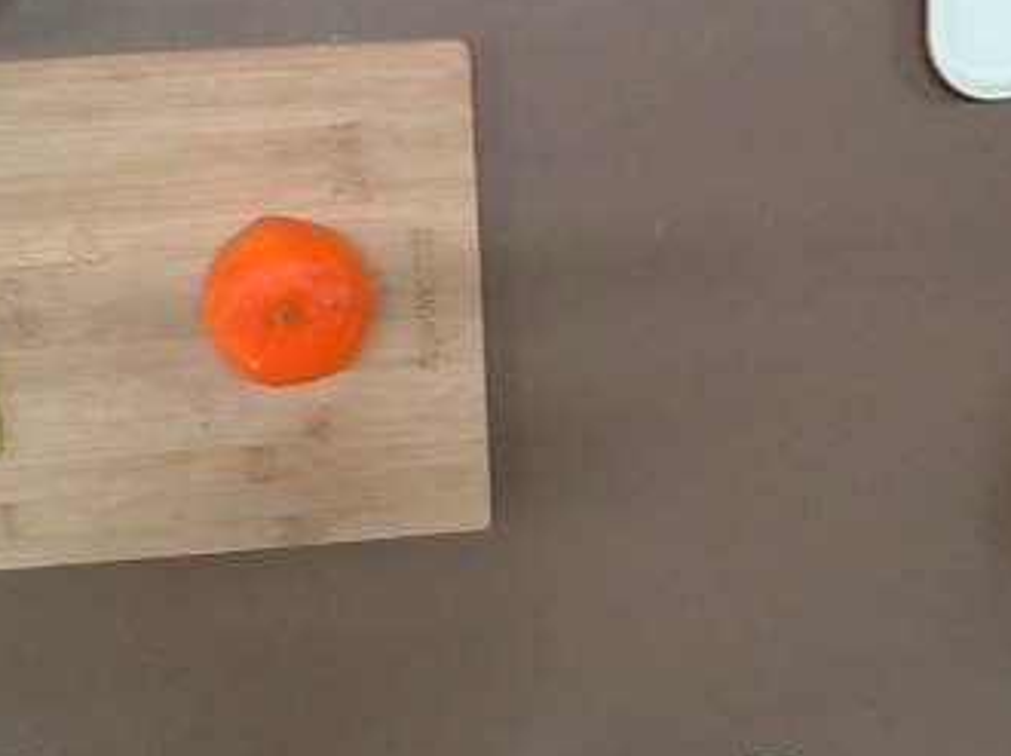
The orange at x=286, y=292 lands on which side, right or left, if the image is flipped top-to-bottom?
Answer:
left
If the orange at x=286, y=292 swapped spots with whatever lies at the centre of the frame, would the centre item head left or right?
Answer:
left
